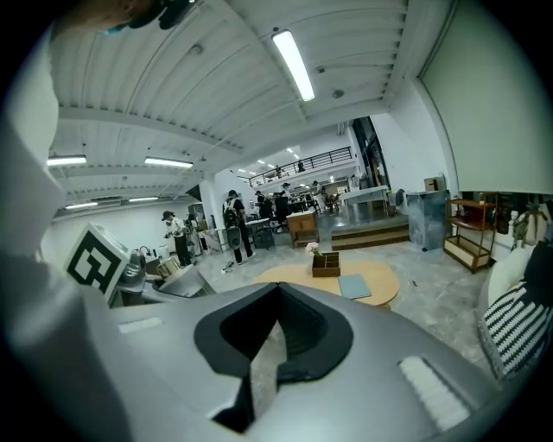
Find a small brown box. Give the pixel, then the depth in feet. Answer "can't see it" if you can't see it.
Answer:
[327, 264], 2.8 ft
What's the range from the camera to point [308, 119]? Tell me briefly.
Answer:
I'd estimate 7.7 ft.
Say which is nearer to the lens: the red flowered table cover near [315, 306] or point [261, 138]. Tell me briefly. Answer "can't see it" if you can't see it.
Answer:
can't see it
